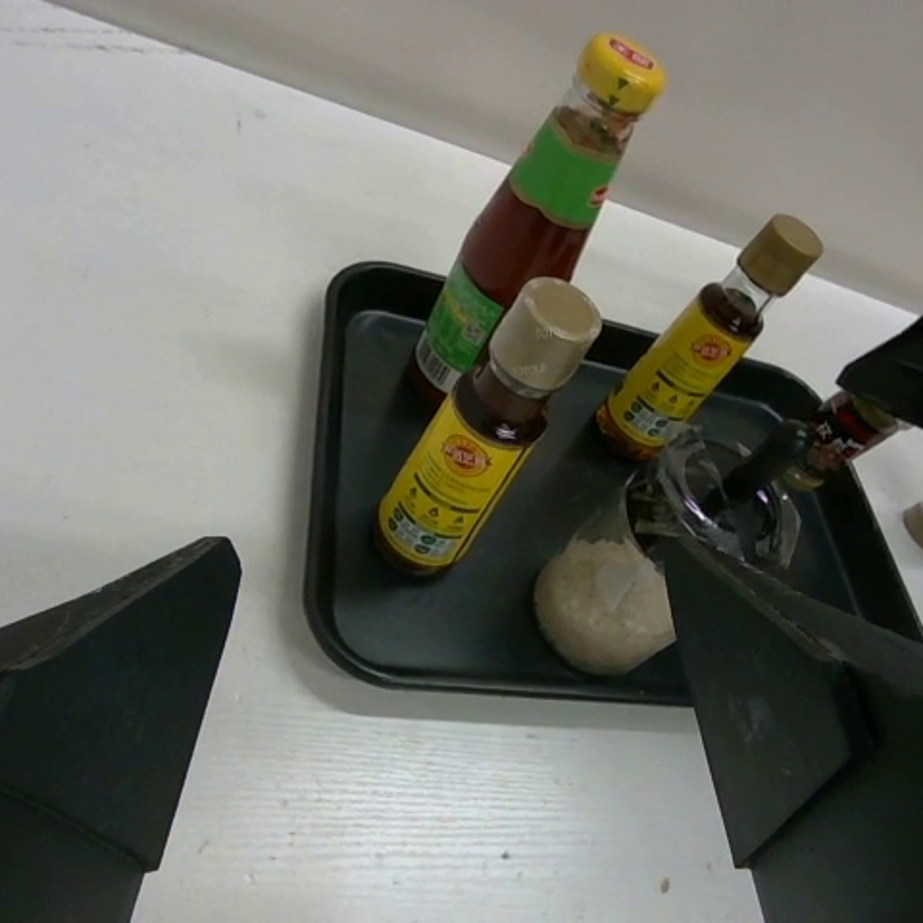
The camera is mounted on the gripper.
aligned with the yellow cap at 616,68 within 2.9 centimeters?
No.

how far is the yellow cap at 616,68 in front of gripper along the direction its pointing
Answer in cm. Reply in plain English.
Counting only the direction the gripper points, the yellow cap at 616,68 is ahead of the jaw tips by 20.0 centimeters.

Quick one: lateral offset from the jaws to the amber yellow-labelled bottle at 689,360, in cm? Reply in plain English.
The lateral shift required before the jaws line up with the amber yellow-labelled bottle at 689,360 is 11.4 centimeters right.

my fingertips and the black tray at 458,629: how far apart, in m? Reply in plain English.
The separation between the fingertips and the black tray at 458,629 measures 0.190 meters.

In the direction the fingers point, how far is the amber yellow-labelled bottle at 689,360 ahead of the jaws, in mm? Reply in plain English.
The fingertips would draw level with the amber yellow-labelled bottle at 689,360 after a forward move of 202 millimeters.

